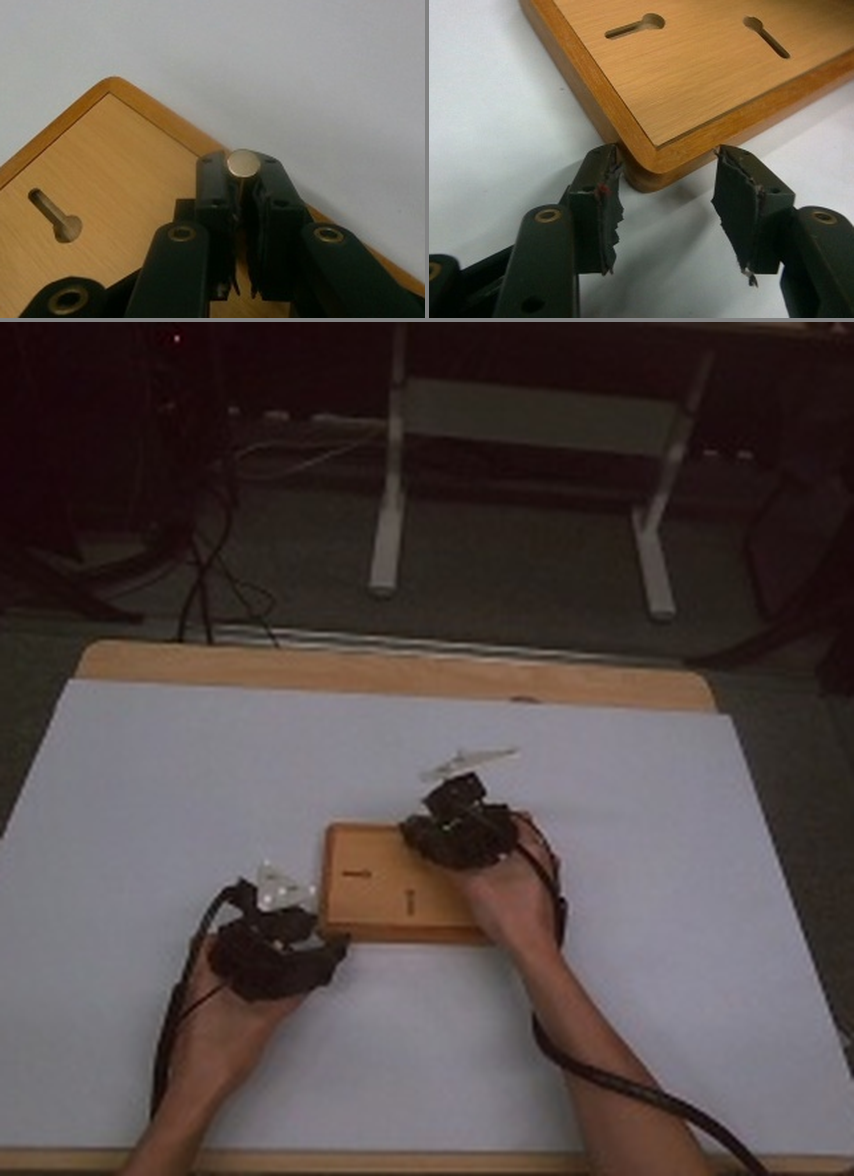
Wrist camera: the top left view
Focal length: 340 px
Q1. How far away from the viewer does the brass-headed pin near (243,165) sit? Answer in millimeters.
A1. 93 mm or so.

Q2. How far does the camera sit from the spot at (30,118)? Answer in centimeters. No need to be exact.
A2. The spot at (30,118) sits about 17 cm away.

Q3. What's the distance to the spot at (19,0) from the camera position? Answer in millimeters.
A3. Estimated at 214 mm.

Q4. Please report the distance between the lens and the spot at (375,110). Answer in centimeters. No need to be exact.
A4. About 16 cm from the camera.

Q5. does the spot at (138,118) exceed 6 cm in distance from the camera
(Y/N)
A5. Y

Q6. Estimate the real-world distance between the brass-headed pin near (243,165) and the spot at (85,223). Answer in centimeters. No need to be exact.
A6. Just about 7 cm.

